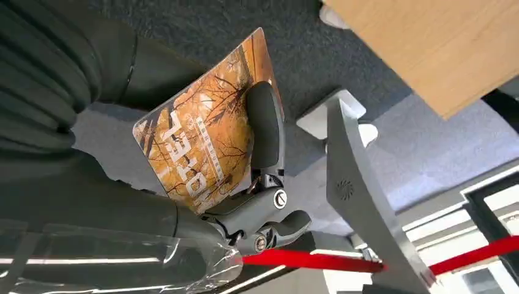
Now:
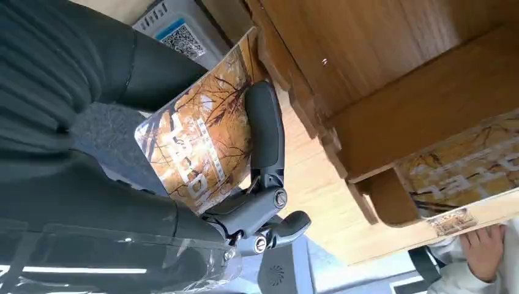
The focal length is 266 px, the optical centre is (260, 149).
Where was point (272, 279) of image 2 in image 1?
[342, 194]
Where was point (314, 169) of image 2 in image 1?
out of view
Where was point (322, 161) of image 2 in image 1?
out of view
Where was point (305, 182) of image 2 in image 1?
out of view
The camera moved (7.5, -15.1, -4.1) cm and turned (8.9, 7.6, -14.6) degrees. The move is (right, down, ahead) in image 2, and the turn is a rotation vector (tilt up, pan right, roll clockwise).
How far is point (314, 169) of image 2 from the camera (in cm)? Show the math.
In image 1: out of view, so can't triangulate
Depth by eye ≈ 32.1 cm
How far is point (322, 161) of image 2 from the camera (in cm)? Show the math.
In image 1: out of view, so can't triangulate
Depth by eye ≈ 31.1 cm
